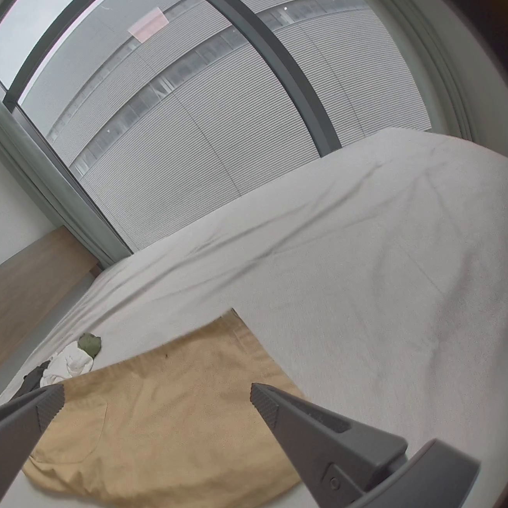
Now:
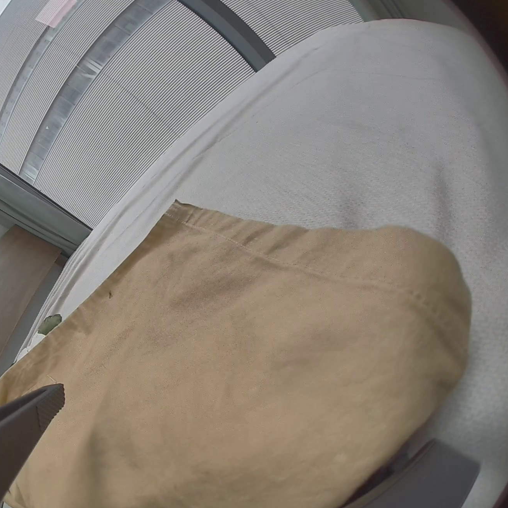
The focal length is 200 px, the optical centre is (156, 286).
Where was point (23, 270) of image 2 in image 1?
[60, 270]
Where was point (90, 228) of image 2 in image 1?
[129, 249]
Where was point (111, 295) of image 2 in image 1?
[167, 357]
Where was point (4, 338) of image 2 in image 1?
[27, 328]
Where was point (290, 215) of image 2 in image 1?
[292, 370]
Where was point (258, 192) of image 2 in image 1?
[283, 340]
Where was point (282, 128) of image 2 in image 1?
[317, 287]
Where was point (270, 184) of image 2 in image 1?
[291, 340]
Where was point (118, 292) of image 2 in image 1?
[173, 358]
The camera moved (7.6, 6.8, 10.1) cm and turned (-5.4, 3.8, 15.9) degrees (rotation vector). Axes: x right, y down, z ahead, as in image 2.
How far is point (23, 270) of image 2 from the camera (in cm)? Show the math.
Same point in image 1: (60, 270)
Lens distortion: too large to triangulate
Depth ≈ 107.0 cm
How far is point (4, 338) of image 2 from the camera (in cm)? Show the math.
Same point in image 1: (27, 328)
Lens distortion: too large to triangulate
Depth ≈ 82.6 cm
